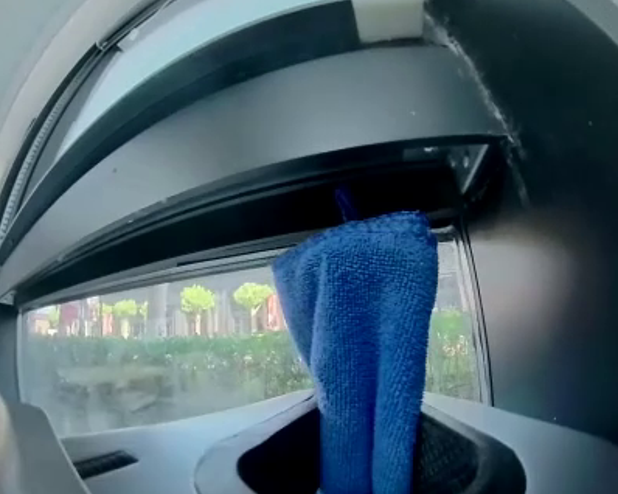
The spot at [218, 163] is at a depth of 4.2 inches.
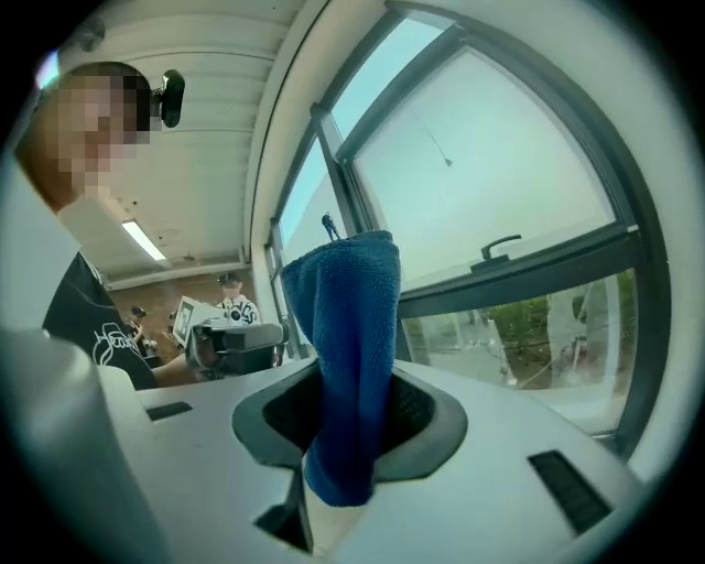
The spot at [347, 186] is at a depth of 31.4 inches.
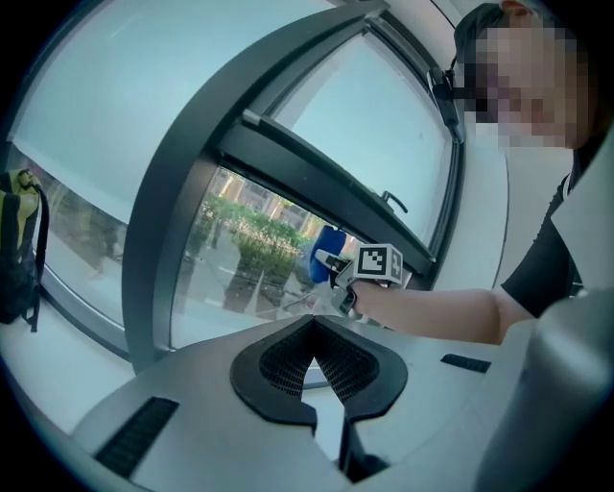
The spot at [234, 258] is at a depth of 14.4 inches.
